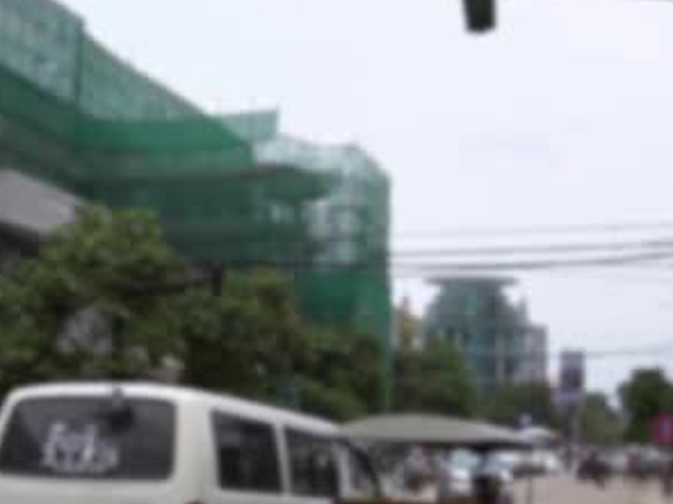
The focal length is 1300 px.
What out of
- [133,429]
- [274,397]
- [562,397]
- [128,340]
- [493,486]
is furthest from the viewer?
[562,397]

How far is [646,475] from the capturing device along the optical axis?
6848cm

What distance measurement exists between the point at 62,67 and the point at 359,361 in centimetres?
1880

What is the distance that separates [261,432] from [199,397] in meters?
1.09

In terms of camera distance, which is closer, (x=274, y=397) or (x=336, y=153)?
(x=274, y=397)

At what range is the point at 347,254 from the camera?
6451 cm

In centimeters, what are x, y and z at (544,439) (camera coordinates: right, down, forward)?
(200, 181, 1256)

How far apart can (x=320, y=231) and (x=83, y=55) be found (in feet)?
46.8

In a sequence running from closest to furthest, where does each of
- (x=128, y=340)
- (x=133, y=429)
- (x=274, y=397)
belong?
(x=133, y=429)
(x=128, y=340)
(x=274, y=397)

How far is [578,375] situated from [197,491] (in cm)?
5428

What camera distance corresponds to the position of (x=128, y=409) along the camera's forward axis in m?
8.97

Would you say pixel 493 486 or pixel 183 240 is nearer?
pixel 493 486

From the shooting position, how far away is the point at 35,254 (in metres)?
43.5

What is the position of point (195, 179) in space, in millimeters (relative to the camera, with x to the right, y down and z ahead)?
(-6086, -3136, 55773)

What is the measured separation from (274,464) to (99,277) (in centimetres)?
2661

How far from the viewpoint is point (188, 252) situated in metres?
55.1

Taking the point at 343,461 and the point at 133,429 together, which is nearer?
the point at 133,429

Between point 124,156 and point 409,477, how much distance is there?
3242 cm

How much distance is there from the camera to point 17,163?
51.4m

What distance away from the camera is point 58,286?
3625 cm

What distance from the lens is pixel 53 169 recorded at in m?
54.2

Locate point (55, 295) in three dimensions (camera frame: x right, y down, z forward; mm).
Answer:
(-7898, 1219, 36305)

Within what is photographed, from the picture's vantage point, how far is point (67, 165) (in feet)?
181
